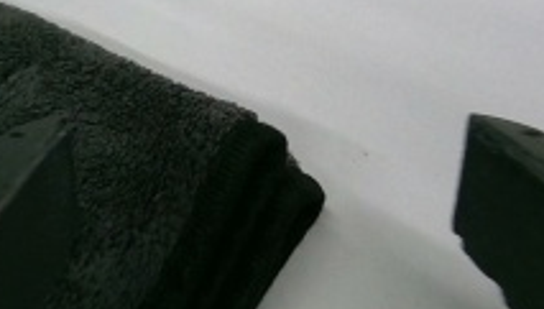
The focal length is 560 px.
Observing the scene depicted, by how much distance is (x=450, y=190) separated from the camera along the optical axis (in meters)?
0.140

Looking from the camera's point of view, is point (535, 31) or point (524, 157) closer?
point (524, 157)

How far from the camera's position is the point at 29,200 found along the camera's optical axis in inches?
2.89

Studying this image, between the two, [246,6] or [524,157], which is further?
[246,6]

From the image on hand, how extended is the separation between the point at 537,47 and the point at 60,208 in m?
0.134

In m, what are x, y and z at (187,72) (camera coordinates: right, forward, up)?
(-0.026, 0.167, 0.025)

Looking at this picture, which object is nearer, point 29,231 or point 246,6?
point 29,231

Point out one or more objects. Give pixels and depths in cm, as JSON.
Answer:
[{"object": "towel", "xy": [95, 190], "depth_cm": 12.8}]

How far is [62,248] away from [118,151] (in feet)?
0.160

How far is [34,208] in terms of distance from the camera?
75mm

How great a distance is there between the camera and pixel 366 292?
130mm

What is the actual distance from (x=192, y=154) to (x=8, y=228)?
6.0 cm

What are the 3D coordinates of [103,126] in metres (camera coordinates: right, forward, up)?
(-0.043, 0.137, 0.007)

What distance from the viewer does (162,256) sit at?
0.382ft

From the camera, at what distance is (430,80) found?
15.6cm

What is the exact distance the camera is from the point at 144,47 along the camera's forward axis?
17.5cm

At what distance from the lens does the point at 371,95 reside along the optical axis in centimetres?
15.6

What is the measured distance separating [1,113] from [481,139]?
0.116 m
